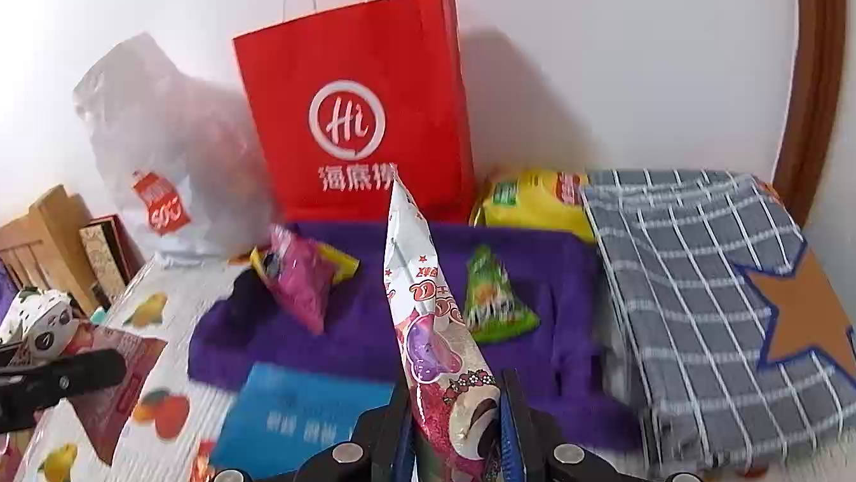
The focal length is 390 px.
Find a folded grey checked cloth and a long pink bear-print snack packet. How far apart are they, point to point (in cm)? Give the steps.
Folded grey checked cloth: pixel (722, 304), depth ≈ 30.1 cm
Long pink bear-print snack packet: pixel (444, 369), depth ≈ 10.2 cm
Offset in the image plane ≈ 24.8 cm
Depth offset = 30.1 - 10.2 = 19.9 cm
Total distance = √(offset in the image plane² + depth offset²) = √(24.8² + 19.9²) = 31.8 cm
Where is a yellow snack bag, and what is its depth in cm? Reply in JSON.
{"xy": [533, 203], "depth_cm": 41.7}
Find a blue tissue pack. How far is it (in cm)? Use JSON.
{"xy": [297, 420], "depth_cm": 21.5}
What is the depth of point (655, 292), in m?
0.299
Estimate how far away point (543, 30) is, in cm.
38.2
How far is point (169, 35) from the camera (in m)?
0.387
